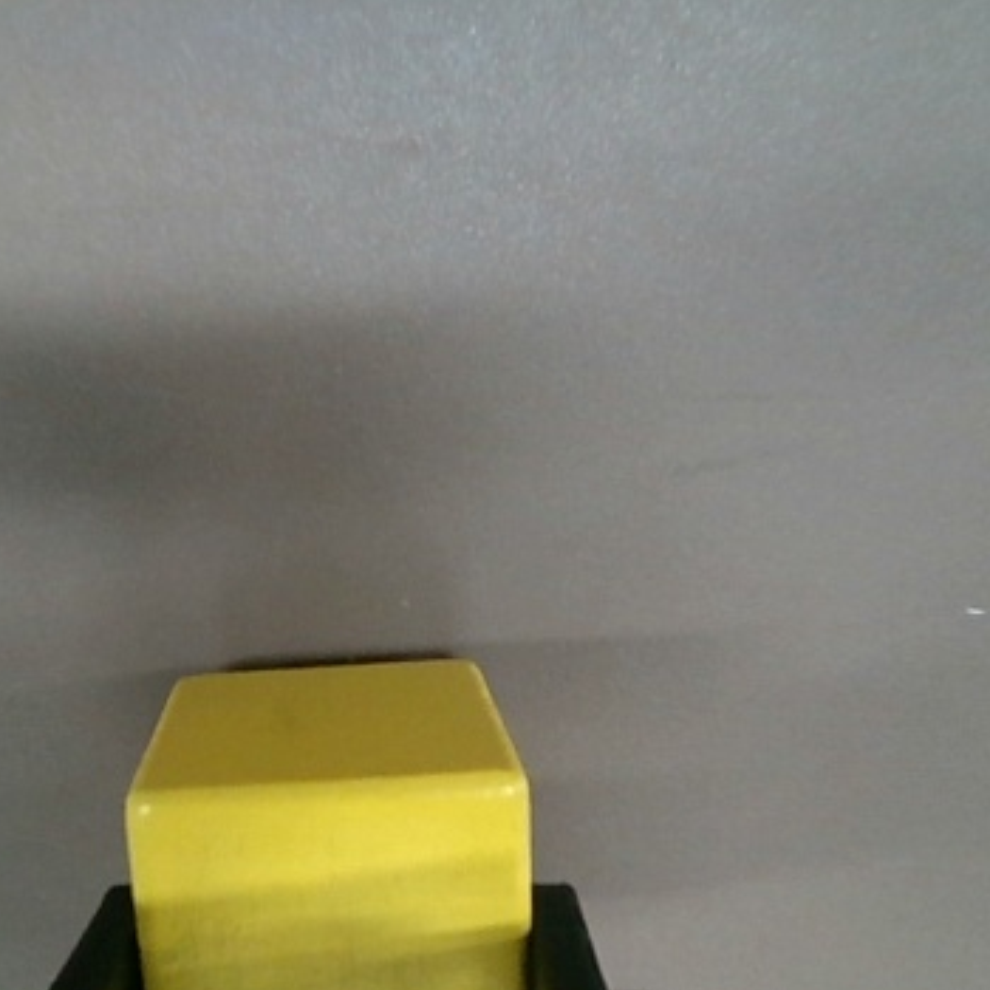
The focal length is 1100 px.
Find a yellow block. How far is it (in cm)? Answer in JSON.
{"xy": [323, 816], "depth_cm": 13.3}
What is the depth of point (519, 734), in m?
0.190
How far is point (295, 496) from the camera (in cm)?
17.7
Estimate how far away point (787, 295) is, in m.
0.174
